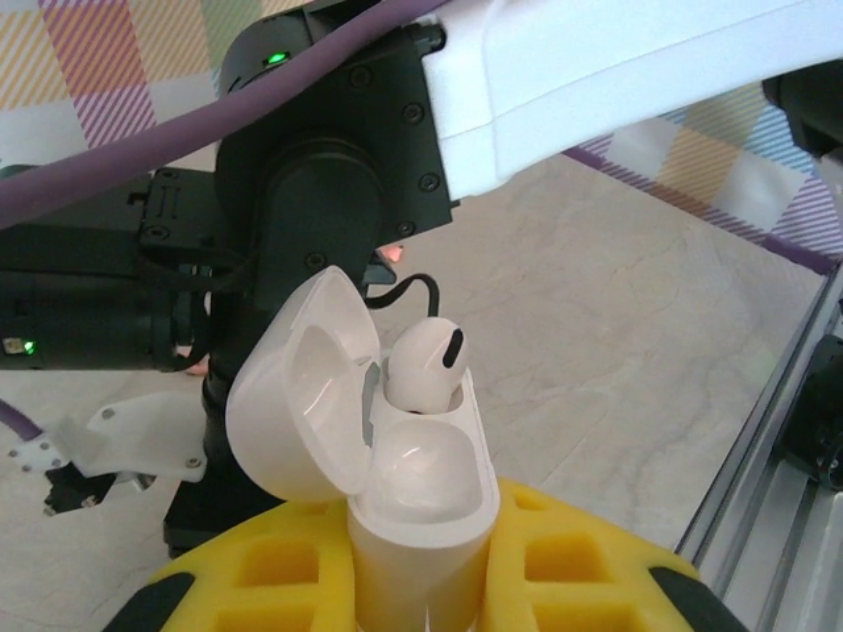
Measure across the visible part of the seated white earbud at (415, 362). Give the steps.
Physical span: about 1.4 cm
Endpoints: (390, 358), (464, 372)
Span in the image = sqrt((464 - 390)^2 + (372 - 358)^2) = 75 px
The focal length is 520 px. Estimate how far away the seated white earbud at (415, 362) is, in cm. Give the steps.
Depth = focal length * physical span / span in the image = 520 * 1.4 / 75 = 9.7 cm
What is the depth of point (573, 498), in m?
0.373
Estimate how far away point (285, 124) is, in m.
0.134
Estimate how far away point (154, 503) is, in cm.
33.5
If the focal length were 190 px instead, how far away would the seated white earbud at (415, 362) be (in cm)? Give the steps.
Depth = focal length * physical span / span in the image = 190 * 1.4 / 75 = 3.5 cm
